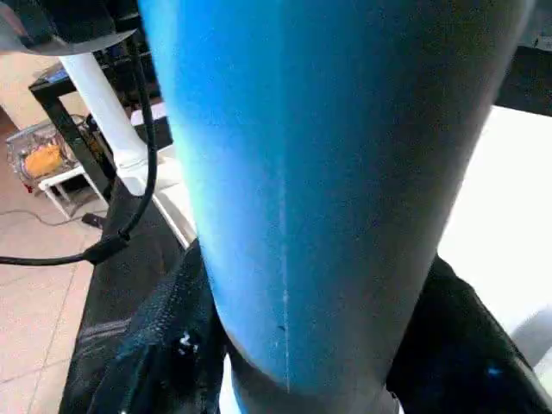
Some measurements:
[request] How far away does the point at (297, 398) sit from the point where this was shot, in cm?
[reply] 7.3
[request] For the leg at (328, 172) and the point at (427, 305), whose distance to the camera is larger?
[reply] point at (427, 305)
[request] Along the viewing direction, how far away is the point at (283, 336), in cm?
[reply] 6.4
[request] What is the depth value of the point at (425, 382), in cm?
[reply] 7.1
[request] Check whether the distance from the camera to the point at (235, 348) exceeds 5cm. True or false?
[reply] True.
